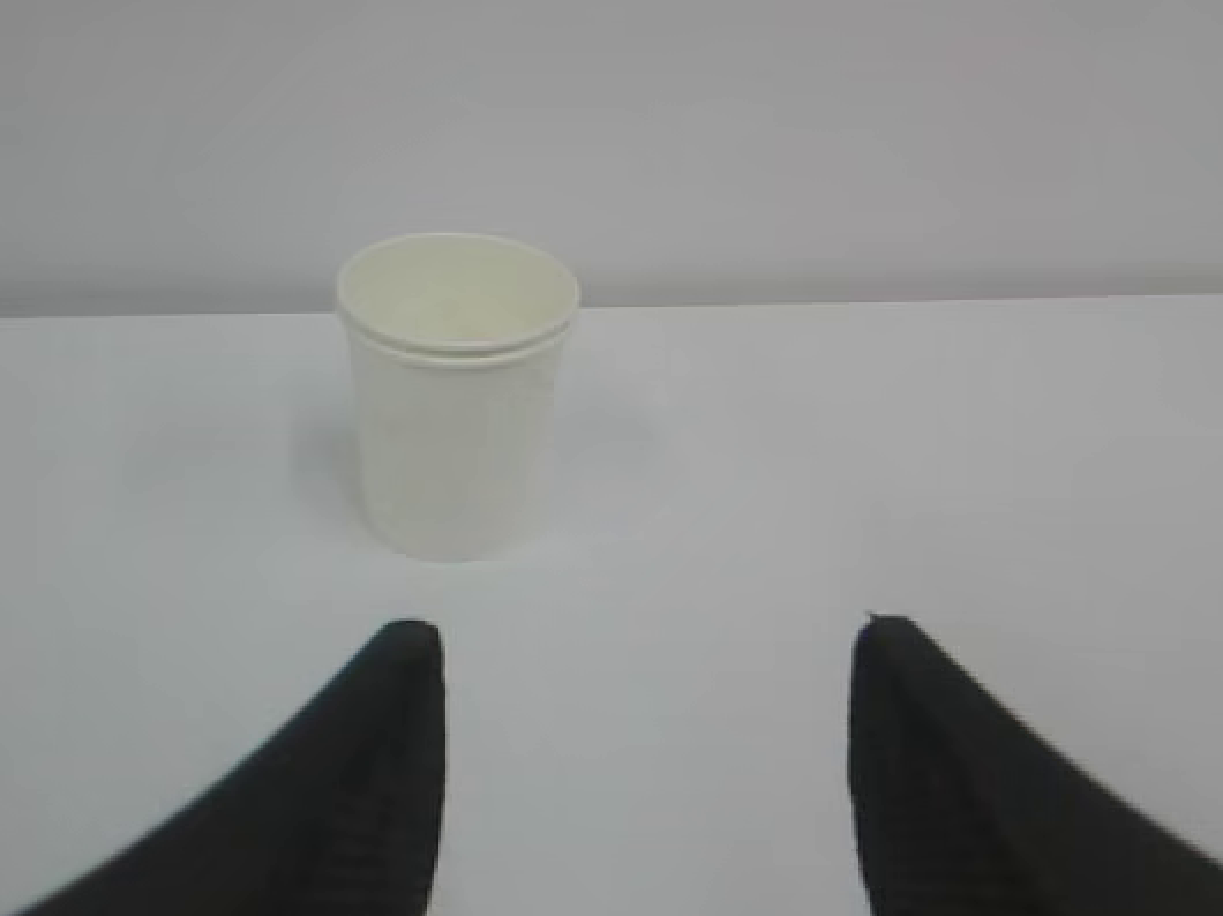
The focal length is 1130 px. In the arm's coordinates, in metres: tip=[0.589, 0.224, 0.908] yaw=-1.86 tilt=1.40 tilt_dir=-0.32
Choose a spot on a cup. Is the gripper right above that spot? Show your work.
Cup: at (458, 395)
Where the gripper would land: below the image
Offset right in the image ≈ -0.039 m
Offset up in the image ≈ 0.184 m
Image right, in the arm's axes = (cos(yaw), sin(yaw)) = (cos(-1.86), sin(-1.86)) = (-0.285, -0.958)
Image up, in the arm's axes = (-sin(yaw), cos(yaw)) = (0.958, -0.285)
Move = offset right × image right + offset up × image up = -0.039 × (-0.285, -0.958) + 0.184 × (0.958, -0.285) = (0.187, -0.015) m
New position = tip + move = (0.589, 0.224) + (0.187, -0.015) = (0.776, 0.209) m
Distance to move = √(0.187² + (-0.015)²) = 0.188 m
Lined up (within 0.02 m)? 0.188 ≥ 0.02, so no
